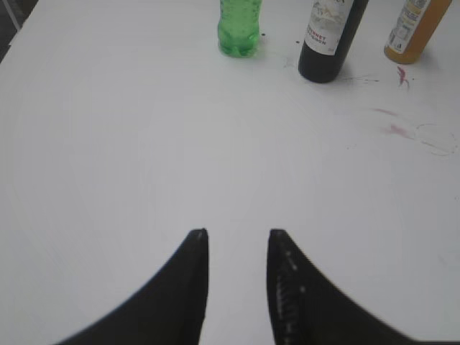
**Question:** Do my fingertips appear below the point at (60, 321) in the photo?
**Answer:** No.

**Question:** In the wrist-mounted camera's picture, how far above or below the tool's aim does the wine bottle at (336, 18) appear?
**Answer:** Up: 85 mm.

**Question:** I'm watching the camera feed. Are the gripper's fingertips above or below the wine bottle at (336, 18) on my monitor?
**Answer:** Below.

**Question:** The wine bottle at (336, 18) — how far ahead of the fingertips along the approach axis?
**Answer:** 336 mm.

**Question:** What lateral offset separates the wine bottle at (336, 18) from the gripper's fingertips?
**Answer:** Right: 114 mm.

